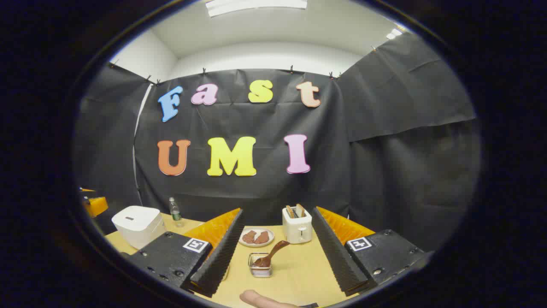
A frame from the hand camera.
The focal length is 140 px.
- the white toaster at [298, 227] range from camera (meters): 0.522
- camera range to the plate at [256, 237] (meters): 0.606
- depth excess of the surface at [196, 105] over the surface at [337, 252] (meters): 0.850
